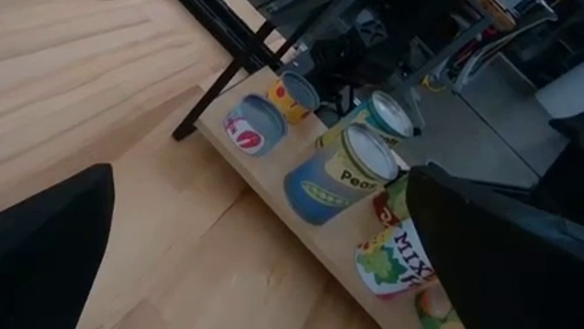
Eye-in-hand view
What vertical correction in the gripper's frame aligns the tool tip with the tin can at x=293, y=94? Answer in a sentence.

The up/down offset of the tin can at x=293, y=94 from the tool axis, in the gripper frame, is 10.9cm down.

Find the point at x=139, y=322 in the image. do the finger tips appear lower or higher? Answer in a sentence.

The finger tips are higher in the image.

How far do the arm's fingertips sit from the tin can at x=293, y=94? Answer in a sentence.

Measured from the fingertips, the tin can at x=293, y=94 is 44.3cm away.

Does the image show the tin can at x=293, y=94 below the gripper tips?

No.

